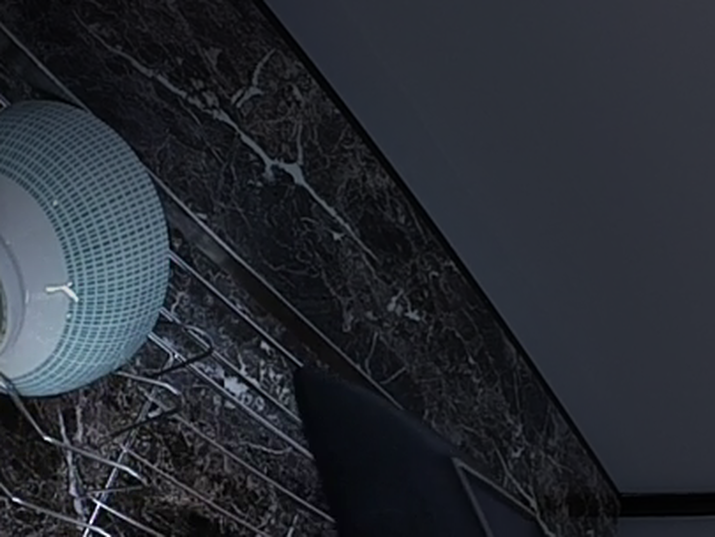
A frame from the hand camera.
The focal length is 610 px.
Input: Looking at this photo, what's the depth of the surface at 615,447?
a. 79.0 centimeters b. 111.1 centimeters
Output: a
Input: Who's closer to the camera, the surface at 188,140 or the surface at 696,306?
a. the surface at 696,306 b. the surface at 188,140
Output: b
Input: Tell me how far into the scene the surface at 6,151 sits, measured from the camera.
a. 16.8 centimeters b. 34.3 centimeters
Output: a
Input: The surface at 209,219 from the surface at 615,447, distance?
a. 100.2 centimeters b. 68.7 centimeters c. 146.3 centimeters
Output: b
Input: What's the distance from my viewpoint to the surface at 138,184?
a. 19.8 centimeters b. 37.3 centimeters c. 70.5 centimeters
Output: a
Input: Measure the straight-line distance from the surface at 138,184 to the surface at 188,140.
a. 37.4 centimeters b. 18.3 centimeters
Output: b
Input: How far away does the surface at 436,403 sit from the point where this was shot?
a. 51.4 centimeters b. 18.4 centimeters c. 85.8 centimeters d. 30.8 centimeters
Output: a
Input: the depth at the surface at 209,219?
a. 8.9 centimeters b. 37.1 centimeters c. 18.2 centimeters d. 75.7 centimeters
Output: b
